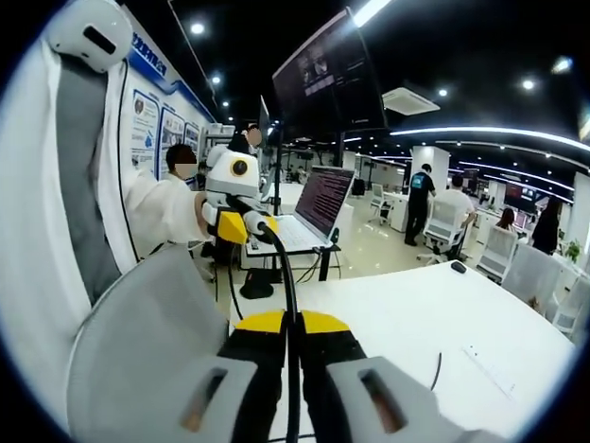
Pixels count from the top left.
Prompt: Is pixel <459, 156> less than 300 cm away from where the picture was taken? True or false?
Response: false

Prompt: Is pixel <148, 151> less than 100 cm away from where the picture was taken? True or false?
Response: false

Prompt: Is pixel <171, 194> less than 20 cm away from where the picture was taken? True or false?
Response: false

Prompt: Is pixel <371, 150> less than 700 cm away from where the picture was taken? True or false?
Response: true

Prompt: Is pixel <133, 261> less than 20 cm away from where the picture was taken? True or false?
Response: false

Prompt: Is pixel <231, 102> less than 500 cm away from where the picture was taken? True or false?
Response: true

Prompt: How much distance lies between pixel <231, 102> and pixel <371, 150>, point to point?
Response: 393 cm

